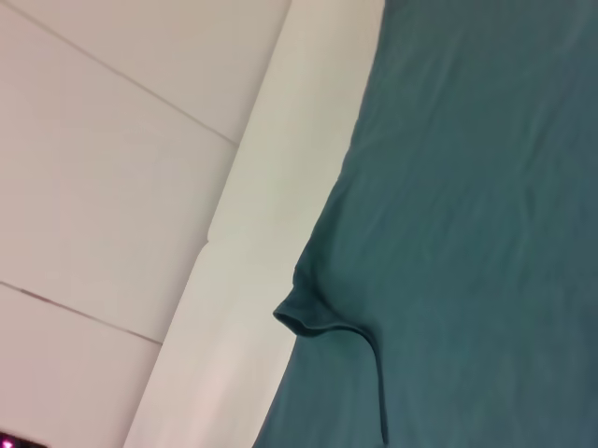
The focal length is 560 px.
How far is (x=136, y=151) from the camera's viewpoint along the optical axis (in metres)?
0.96

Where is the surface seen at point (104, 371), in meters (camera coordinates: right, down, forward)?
(-0.309, 0.225, 0.878)

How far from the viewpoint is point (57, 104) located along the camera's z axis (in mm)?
900

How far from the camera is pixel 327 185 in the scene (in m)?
0.69

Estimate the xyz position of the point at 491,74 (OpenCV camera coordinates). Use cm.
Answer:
(16.8, -13.8, 51.6)

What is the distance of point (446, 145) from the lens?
20.62 inches

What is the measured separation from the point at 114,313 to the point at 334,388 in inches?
20.30

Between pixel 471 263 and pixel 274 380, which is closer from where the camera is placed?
pixel 471 263

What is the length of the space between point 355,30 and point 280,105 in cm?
18.9

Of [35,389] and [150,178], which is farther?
[150,178]

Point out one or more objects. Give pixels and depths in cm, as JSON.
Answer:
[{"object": "shirt", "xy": [486, 188], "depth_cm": 45.5}]

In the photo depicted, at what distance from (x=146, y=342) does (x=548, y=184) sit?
2.305 ft

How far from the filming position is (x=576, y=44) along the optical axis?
444mm

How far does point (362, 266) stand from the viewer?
544 millimetres

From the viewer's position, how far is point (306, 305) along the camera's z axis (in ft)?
1.80

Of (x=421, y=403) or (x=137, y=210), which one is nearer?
(x=421, y=403)

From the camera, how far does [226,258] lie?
853 millimetres

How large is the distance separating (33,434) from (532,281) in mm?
742
